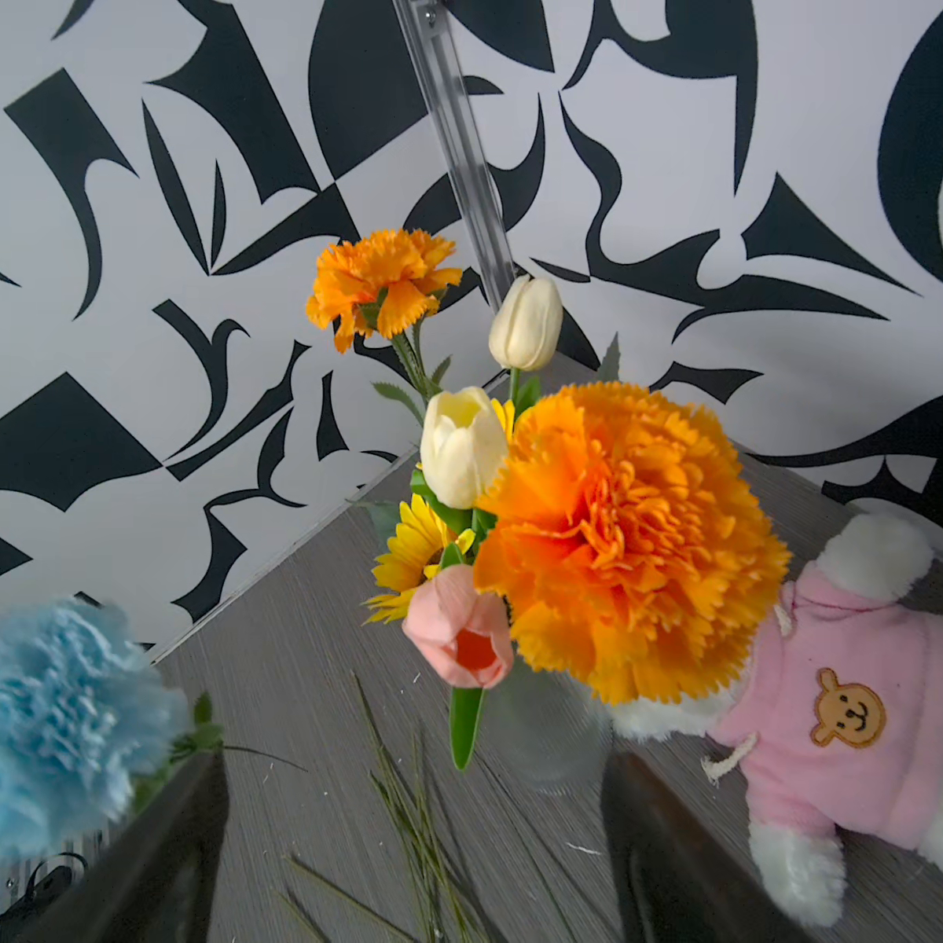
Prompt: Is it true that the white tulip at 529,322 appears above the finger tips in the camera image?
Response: Yes

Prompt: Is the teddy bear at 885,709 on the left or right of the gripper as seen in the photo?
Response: Right

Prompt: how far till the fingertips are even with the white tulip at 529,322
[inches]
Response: ~7.8in

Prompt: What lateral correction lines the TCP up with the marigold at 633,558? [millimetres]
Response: Right: 43mm

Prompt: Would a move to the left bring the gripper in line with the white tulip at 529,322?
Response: No

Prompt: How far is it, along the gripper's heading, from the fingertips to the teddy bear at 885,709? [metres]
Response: ~0.138m

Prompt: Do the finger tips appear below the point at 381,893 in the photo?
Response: No

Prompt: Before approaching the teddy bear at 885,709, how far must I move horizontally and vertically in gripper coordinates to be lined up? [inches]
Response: Right: 9.3in, down: 5.5in

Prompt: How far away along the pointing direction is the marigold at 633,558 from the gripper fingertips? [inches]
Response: ~1.4in

